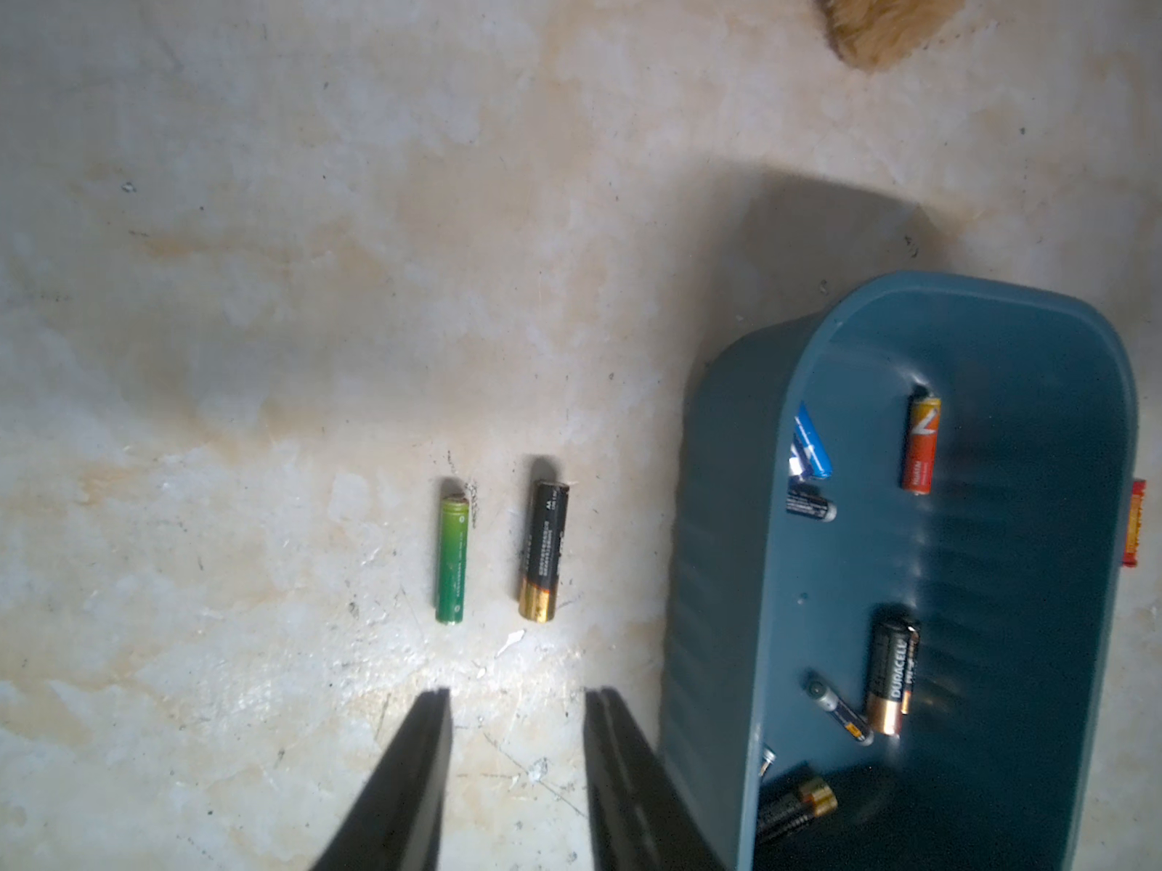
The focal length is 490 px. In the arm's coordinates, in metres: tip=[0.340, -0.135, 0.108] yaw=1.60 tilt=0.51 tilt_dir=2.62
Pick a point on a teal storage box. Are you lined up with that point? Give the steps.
Teal storage box: pixel (995, 554)
Spot straight below the gripper: (464, 576)
Error right in the picture ≈ 0.237 m
Error up in the picture ≈ -0.005 m, after correcting for the viewing angle (in raw pixels, the point is above the landing spot)
Picture right, in the arm's axes = (cos(yaw), sin(yaw)) = (cos(1.60), sin(1.60)) = (-0.029, 1.000)
Picture up, in the arm's axes = (-sin(yaw), cos(yaw)) = (-1.000, -0.029)
Move = error right × picture right + error up × picture up = 0.237 × (-0.029, 1.000) + (-0.005) × (-1.000, -0.029) = (-0.002, 0.237) m
New position = tip + move = (0.340, -0.135) + (-0.002, 0.237) = (0.338, 0.102) m
Distance to move = √((-0.002)² + 0.237²) = 0.237 m
Lined up (within 0.02 m)? 0.237 ≥ 0.02, so no
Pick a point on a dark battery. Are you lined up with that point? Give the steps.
Dark battery: pixel (550, 494)
Spot straight below the gripper: (464, 576)
Error right in the picture ≈ 0.030 m
Error up in the picture ≈ 0.027 m
Picture right, in the arm's axes = (cos(yaw), sin(yaw)) = (cos(1.60), sin(1.60)) = (-0.029, 1.000)
Picture up, in the arm's axes = (-sin(yaw), cos(yaw)) = (-1.000, -0.029)
Move = error right × picture right + error up × picture up = 0.030 × (-0.029, 1.000) + 0.027 × (-1.000, -0.029) = (-0.028, 0.029) m
New position = tip + move = (0.340, -0.135) + (-0.028, 0.029) = (0.312, -0.106) m
Distance to move = √((-0.028)² + 0.029²) = 0.040 m
Lined up (within 0.02 m)? 0.040 ≥ 0.02, so no
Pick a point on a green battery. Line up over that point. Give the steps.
Green battery: pixel (453, 506)
Spot straight below the gripper: (464, 576)
Error right in the picture ≈ -0.004 m
Error up in the picture ≈ 0.024 m
Picture right, in the arm's axes = (cos(yaw), sin(yaw)) = (cos(1.60), sin(1.60)) = (-0.029, 1.000)
Picture up, in the arm's axes = (-sin(yaw), cos(yaw)) = (-1.000, -0.029)
Move = error right × picture right + error up × picture up = -0.004 × (-0.029, 1.000) + 0.024 × (-1.000, -0.029) = (-0.024, -0.005) m
New position = tip + move = (0.340, -0.135) + (-0.024, -0.005) = (0.316, -0.140) m
Distance to move = √((-0.024)² + (-0.005)²) = 0.025 m
Lined up before the move (within 0.02 m)? 0.025 ≥ 0.02, so no
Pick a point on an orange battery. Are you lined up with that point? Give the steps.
Orange battery: pixel (922, 427)
Spot straight below the gripper: (464, 576)
Error right in the picture ≈ 0.215 m
Error up in the picture ≈ 0.049 m
Picture right, in the arm's axes = (cos(yaw), sin(yaw)) = (cos(1.60), sin(1.60)) = (-0.029, 1.000)
Picture up, in the arm's axes = (-sin(yaw), cos(yaw)) = (-1.000, -0.029)
Move = error right × picture right + error up × picture up = 0.215 × (-0.029, 1.000) + 0.049 × (-1.000, -0.029) = (-0.055, 0.214) m
New position = tip + move = (0.340, -0.135) + (-0.055, 0.214) = (0.285, 0.079) m
Distance to move = √((-0.055)² + 0.214²) = 0.221 m
Lined up (within 0.02 m)? 0.221 ≥ 0.02, so no
